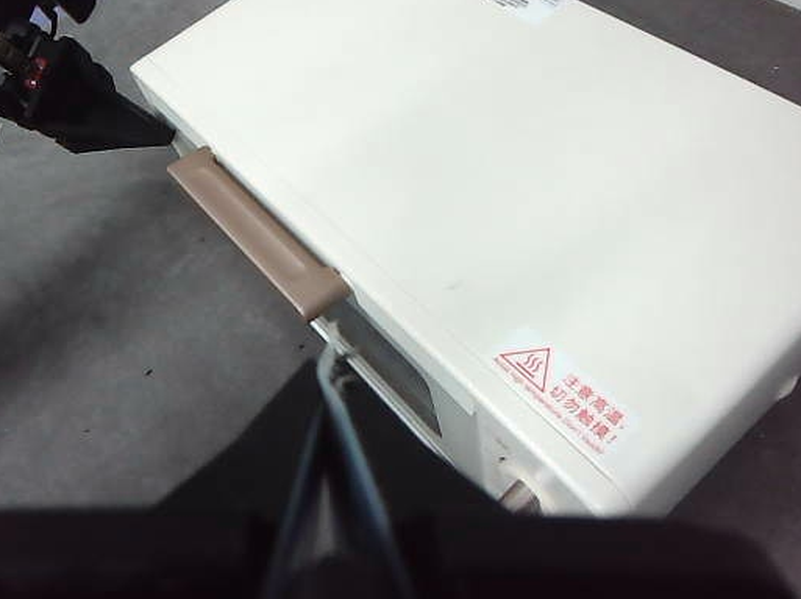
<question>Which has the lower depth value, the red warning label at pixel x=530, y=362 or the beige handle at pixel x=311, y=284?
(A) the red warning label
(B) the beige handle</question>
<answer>(A) the red warning label</answer>
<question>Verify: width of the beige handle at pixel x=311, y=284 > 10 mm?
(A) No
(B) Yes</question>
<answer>(B) Yes</answer>
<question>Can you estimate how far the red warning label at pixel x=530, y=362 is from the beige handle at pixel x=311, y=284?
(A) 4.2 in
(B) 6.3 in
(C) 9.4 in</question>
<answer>(A) 4.2 in</answer>
